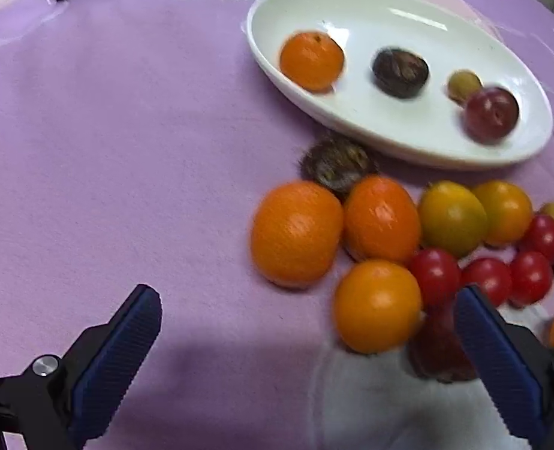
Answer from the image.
Tell me the distance from the camera to the surface at (298, 266). Answer in inches. Leave out the unit.
=> 5.7
What depth would a depth sensor at the camera report for the surface at (265, 183) (inches)? Leave out the unit.
=> 7.9
From this vantage point, how far off is the surface at (307, 100) (inches)? Leave out the unit.
=> 7.5
Estimate how far the surface at (265, 183) lies from the surface at (408, 416) in the physical scene. Answer in inches. Leave out the unit.
=> 5.5
Is the surface at (268, 44) or is the surface at (247, 194) the farther one from the camera?
=> surface at (268, 44)
